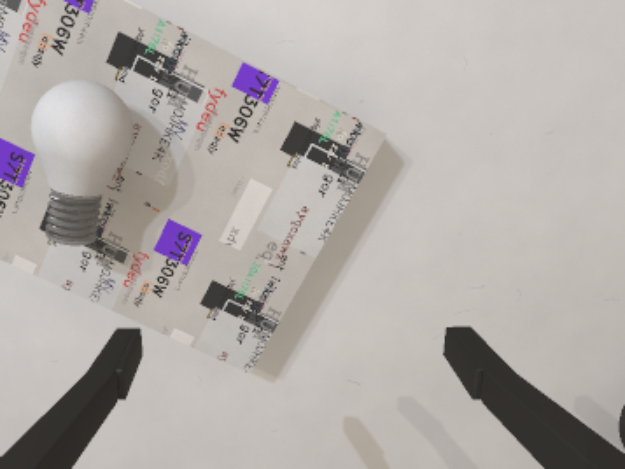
The camera sees the spot at pixel (42,151) at a depth of 212 mm.
The spot at pixel (331,165) lies at roughly 271 mm from the camera.
From the lens, the bulb at (79,154) is about 211 mm away.
From the lens, the book at (189,175) is about 265 mm away.
distance from the spot at pixel (494,181) to the bulb at (79,154) is roughly 229 mm
From the lens, the spot at pixel (538,212) is about 318 mm away.
